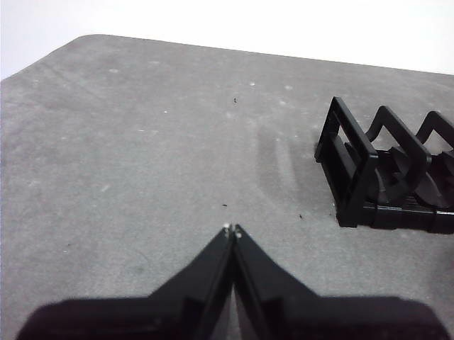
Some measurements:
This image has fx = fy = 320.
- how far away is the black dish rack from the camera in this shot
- Roughly 11in.
